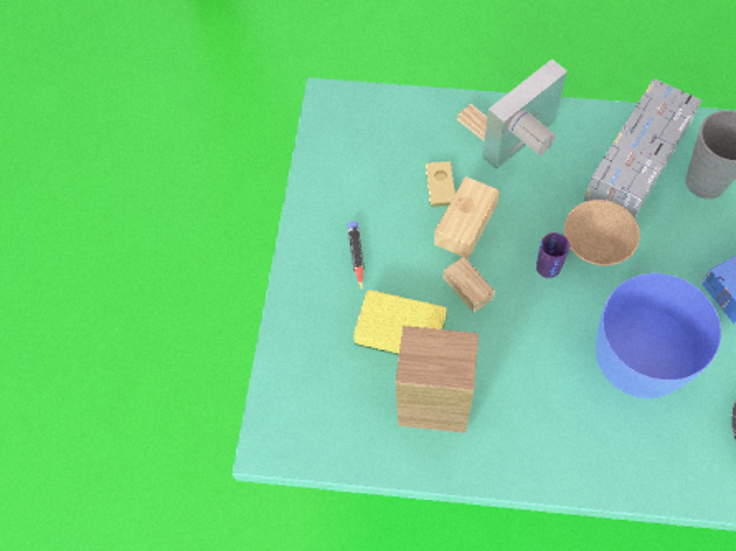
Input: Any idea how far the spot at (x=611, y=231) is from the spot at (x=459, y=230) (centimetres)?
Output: 20 cm
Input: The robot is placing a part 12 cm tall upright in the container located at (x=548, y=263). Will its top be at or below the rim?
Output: no
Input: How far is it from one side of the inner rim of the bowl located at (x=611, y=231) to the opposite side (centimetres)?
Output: 9 cm
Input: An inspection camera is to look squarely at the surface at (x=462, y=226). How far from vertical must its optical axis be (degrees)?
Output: 0 deg
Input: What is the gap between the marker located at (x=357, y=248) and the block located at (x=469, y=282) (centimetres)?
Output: 10 cm
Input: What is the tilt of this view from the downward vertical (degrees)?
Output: 27 deg
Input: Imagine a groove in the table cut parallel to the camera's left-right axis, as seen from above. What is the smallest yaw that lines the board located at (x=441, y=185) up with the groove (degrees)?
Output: 86 deg
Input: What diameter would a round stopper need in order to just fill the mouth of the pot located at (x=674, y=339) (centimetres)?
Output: 13 cm
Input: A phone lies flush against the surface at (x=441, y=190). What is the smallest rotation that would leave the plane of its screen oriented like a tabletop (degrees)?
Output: 1 deg
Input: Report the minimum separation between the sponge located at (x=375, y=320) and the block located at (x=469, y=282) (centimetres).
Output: 3 cm
